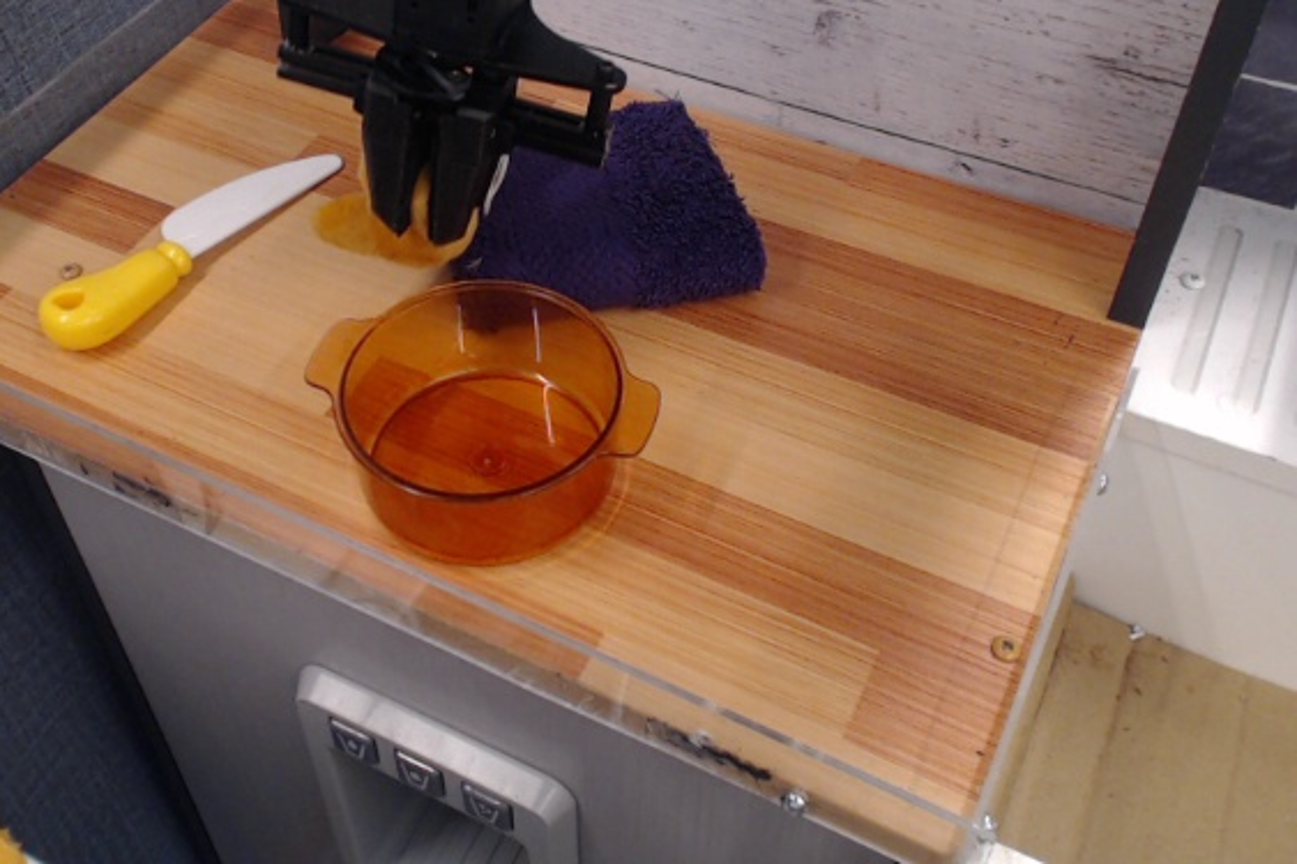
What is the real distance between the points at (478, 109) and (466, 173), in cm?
2.1
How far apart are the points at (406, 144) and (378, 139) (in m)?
0.009
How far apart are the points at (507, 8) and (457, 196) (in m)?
0.057
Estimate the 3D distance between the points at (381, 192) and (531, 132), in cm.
5.0
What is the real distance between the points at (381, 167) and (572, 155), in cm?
5.7
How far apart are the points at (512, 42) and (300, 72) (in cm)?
6.5
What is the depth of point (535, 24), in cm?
40.3
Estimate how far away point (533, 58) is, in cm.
38.8
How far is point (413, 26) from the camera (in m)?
0.383
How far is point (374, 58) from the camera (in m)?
0.399
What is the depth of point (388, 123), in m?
0.400
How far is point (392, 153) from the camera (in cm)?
40.6
